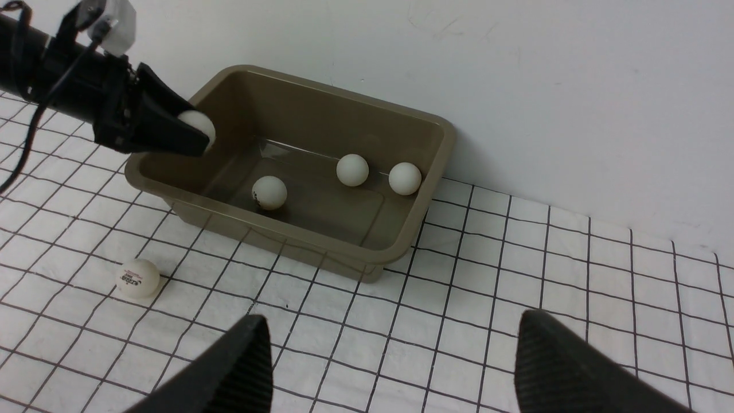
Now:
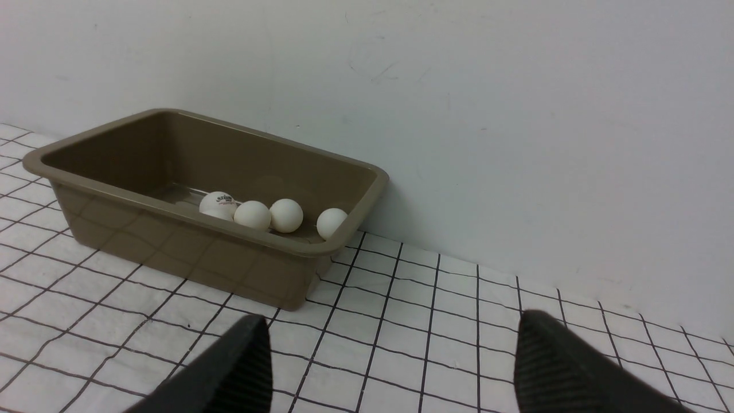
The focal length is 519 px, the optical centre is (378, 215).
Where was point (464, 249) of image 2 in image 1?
[536, 192]
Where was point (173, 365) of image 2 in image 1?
[279, 348]
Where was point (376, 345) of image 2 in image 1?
[445, 315]
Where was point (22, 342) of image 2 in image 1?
[163, 337]
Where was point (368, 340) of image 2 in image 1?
[438, 311]
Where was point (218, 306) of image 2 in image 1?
[308, 283]
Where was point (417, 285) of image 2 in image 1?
[485, 240]
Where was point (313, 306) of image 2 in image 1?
[389, 275]
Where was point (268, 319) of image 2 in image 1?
[351, 293]
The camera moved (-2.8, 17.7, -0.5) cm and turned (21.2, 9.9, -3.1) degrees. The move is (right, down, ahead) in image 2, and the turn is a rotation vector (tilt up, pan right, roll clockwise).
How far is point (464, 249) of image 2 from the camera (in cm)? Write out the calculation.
Match in image 1: (536, 192)
Lens distortion: small
With the camera's turn undone = (536, 192) rotated by (-21.2, -9.9, 3.1) degrees = (443, 394)
Disparity in y = 394 - 249 = 145 px
Pixels from centre = 394 - 215 = 179 px
Depth = (focal length * move down - pixels from centre * move ahead) / disparity = (519 * 17.7 - 179 * (-0.5)) / 145 = (9186.3 - (-89.5)) / 145 = 9275.8 / 145 = 64.0 cm
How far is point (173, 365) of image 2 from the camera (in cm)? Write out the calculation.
Match in image 1: (279, 348)
Lens distortion: small
With the camera's turn undone = (279, 348) rotated by (-21.2, -9.9, 3.1) degrees = (136, 592)
Disparity in y = 592 - 365 = 227 px
Pixels from centre = 592 - 215 = 377 px
Depth = (focal length * move down - pixels from centre * move ahead) / disparity = (519 * 17.7 - 377 * (-0.5)) / 227 = (9186.3 - (-188.5)) / 227 = 9374.8 / 227 = 41.3 cm
